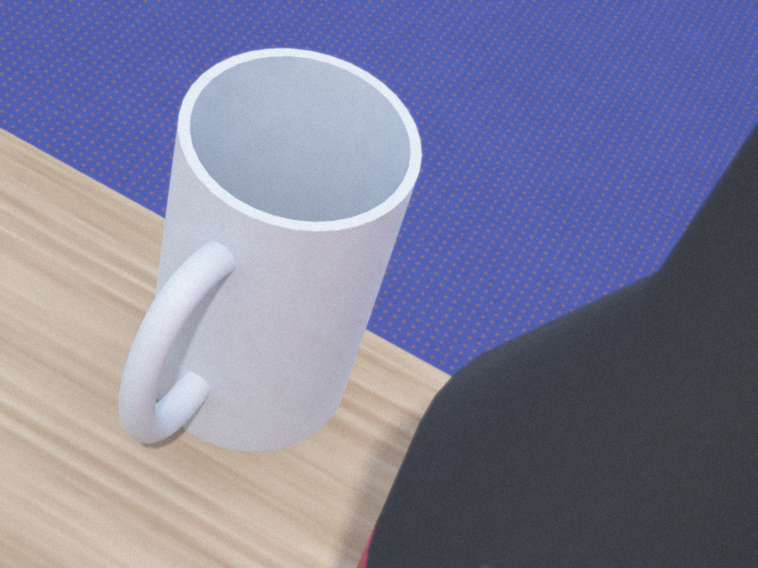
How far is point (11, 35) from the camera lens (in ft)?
5.545

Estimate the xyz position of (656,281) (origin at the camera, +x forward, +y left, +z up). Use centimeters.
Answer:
(19.4, -3.8, 0.0)

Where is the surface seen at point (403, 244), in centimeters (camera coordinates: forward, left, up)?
(161.6, -2.8, 4.5)

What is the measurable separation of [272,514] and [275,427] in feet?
0.087

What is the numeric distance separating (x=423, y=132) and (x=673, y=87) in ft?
1.231

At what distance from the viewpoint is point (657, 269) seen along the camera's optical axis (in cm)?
167.4

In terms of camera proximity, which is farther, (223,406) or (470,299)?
(470,299)

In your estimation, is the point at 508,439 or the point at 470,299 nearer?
the point at 508,439

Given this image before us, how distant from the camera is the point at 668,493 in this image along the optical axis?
0.195 metres

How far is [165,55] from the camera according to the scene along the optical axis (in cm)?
172.2

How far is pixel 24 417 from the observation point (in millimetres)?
436

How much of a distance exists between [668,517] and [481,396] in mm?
41

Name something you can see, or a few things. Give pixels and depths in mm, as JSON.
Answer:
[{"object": "mug", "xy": [261, 265], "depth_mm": 371}]

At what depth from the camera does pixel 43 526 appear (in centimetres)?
41.6

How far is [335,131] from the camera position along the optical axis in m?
0.416

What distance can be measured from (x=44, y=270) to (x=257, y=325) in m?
0.113

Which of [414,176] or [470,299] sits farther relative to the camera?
[470,299]

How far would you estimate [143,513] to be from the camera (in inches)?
16.74
